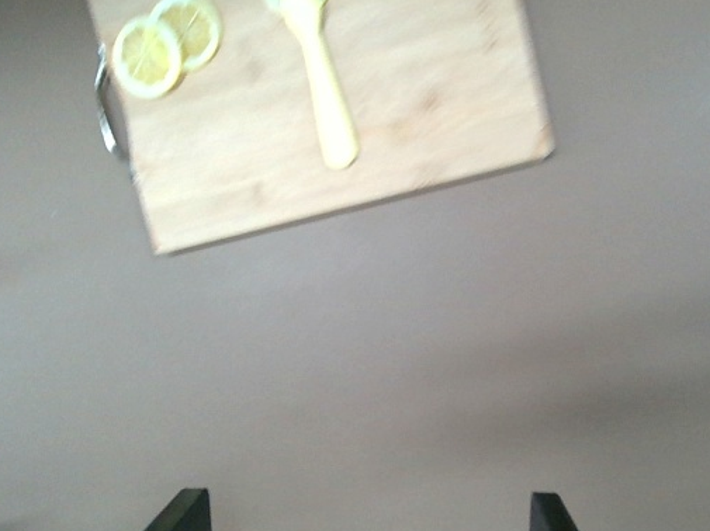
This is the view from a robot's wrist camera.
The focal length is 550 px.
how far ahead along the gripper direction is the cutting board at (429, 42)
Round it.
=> About 30 cm
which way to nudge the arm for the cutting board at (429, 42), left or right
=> Right
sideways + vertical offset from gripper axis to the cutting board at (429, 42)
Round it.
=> 3 cm right / 24 cm up
